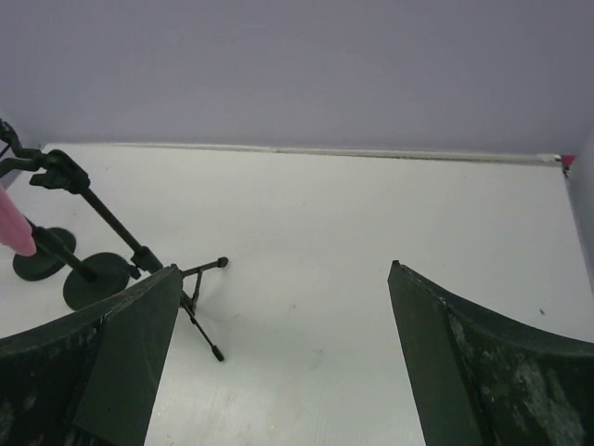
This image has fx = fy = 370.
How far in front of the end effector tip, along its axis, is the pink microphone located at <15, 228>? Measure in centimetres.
About 16.2 centimetres along the axis.
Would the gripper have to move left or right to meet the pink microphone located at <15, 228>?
Left!
